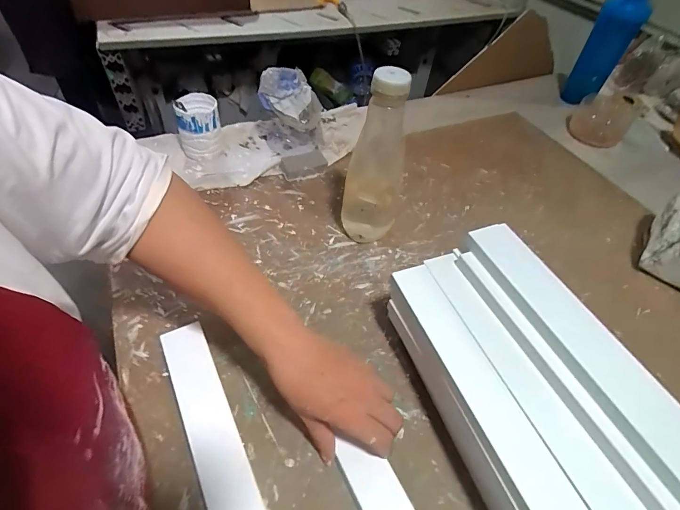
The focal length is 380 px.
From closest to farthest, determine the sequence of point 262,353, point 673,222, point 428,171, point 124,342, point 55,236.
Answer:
point 55,236, point 262,353, point 124,342, point 673,222, point 428,171

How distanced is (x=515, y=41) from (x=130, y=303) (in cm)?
85.2

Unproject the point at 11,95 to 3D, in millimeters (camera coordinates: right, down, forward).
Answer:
(-191, -93, 219)

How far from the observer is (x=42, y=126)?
22.5 cm

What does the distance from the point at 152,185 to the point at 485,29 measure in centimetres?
134.9

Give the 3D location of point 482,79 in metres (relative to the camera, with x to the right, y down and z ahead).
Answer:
(0.332, -0.408, 0.872)

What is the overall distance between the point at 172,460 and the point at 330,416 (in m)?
0.157

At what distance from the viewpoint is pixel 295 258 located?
51.5 cm

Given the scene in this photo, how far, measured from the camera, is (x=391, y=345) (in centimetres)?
44.0

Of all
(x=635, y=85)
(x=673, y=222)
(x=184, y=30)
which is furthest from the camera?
(x=184, y=30)

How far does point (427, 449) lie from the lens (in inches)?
14.55

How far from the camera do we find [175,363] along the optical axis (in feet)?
1.218

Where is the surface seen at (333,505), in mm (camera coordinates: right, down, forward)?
(-6, 221, 332)

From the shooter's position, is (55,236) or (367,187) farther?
(367,187)

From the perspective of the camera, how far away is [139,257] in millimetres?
305

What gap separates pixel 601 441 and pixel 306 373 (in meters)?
0.239

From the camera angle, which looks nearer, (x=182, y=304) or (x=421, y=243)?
(x=182, y=304)

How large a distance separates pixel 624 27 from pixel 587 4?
2.574 feet

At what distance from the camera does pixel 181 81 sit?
4.792 ft

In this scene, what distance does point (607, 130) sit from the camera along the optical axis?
2.428 feet

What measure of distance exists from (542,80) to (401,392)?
933mm

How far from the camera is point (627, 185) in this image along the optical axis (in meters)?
0.748

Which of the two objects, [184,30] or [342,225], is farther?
[184,30]
